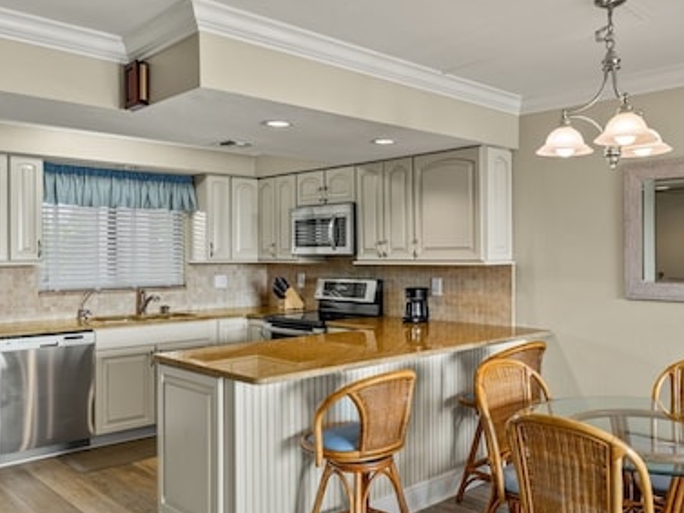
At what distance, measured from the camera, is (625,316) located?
3.71 m

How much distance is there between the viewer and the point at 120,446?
4.96 m

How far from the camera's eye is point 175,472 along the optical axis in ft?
10.5

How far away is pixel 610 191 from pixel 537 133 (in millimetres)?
648

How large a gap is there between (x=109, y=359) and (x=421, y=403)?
8.23ft

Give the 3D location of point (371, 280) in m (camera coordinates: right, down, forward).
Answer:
(0.24, 0.19, 5.23)

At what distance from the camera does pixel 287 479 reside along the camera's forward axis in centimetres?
302

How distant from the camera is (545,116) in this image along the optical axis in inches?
162

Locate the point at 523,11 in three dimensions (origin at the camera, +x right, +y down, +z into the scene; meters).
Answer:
(0.76, -1.02, 2.64)

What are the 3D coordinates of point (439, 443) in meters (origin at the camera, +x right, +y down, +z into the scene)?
(0.57, 1.09, 3.73)

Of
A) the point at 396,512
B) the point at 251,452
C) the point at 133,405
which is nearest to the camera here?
the point at 251,452

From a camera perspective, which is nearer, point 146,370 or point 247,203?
point 146,370

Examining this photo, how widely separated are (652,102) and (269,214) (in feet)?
11.5

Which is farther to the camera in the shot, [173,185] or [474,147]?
[173,185]

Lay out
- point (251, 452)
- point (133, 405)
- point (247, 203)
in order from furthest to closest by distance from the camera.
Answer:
point (247, 203) > point (133, 405) > point (251, 452)

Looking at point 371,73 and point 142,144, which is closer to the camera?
point 371,73

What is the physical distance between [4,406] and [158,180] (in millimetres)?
2197

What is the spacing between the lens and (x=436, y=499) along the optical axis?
369 cm

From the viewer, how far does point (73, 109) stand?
10.3 ft

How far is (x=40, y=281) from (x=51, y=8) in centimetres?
299

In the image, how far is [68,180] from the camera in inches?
208

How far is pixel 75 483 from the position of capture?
4158 millimetres

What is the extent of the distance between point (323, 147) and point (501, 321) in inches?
65.7
